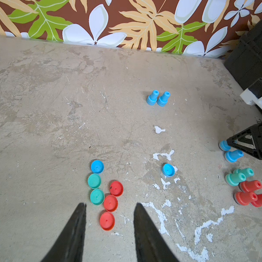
What is the distance that the fingertips are from the blue cap located at (96,166)?
[A] 17 in
[B] 8 in
[C] 12 in
[B] 8 in
